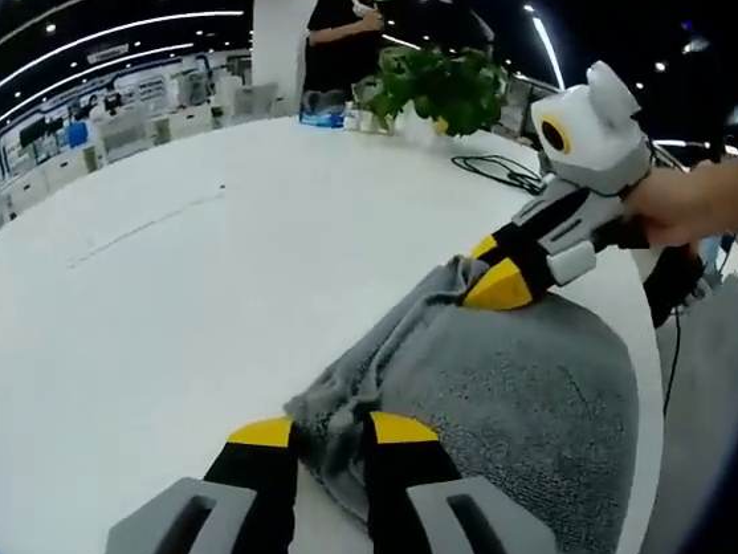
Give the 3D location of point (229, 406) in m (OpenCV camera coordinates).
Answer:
(-0.073, 0.069, 0.125)

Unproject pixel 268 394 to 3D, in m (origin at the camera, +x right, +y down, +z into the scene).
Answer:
(-0.054, 0.063, 0.136)

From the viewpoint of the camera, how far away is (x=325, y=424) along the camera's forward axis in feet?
0.349

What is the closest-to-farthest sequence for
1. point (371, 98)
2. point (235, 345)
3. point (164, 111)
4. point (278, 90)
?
point (235, 345)
point (371, 98)
point (164, 111)
point (278, 90)

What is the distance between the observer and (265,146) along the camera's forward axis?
0.541 meters

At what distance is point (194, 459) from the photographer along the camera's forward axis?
0.319ft

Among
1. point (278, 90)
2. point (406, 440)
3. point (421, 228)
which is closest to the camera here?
point (406, 440)

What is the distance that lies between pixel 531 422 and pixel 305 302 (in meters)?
0.161

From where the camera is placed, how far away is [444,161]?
0.579 m

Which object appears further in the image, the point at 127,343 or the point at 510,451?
the point at 127,343

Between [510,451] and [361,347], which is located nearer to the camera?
[510,451]

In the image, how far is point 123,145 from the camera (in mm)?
1470

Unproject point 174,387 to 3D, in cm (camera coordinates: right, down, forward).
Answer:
(-11.2, 6.4, 12.5)

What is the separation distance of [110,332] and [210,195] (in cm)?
24.0

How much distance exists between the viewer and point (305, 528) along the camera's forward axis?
0.083 metres

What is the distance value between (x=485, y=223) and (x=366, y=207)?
15.6cm

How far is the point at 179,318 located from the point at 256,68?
3.942 m

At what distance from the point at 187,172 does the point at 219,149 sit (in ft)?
0.556

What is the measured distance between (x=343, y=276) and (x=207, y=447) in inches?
6.16

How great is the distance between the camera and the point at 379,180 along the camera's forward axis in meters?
0.405

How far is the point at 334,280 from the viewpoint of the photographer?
216mm

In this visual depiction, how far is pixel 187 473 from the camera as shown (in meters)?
0.090

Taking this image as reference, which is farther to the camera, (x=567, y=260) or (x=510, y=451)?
(x=567, y=260)
